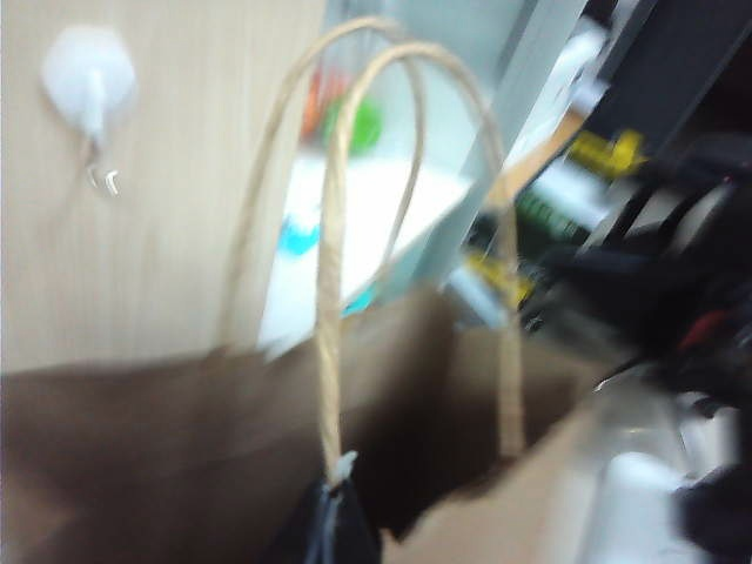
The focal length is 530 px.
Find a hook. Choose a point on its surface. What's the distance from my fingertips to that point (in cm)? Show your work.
Where the fingertips would meet: pixel (333, 497), depth ≈ 9.5 cm
Hook: pixel (92, 87), depth ≈ 17.7 cm
Ahead = object depth - fingertip depth = 17.7 - 9.5 = 8.2 cm
Right of the fingertips ≈ -8.8 cm
Down from the fingertips ≈ -10.3 cm
Straight-line distance = √(ahead² + right² + down²) = √(8.2² + (-8.8)² + (-10.3)²) = 15.8 cm
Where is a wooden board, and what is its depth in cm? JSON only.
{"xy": [176, 234], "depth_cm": 25.3}
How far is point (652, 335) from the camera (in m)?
0.29
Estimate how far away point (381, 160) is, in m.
0.78
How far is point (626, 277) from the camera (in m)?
0.29
